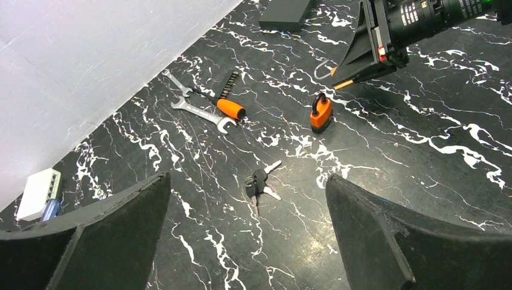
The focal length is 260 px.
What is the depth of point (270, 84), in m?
0.524
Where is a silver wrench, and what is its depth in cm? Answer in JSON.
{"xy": [217, 120], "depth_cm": 51.6}
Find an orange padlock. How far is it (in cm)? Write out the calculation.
Position in the image: (320, 115)
Opposite edges: (321, 92), (321, 132)
Size in the image = 132 - 92 = 40 px
True size ≈ 6.7 cm
Distance from the camera = focal length · true size / size in the image = 260 · 6.7 / 40 = 43.5 cm
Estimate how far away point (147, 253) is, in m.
0.120
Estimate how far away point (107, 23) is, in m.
0.535
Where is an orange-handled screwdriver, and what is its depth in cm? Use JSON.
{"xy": [232, 109], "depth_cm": 49.2}
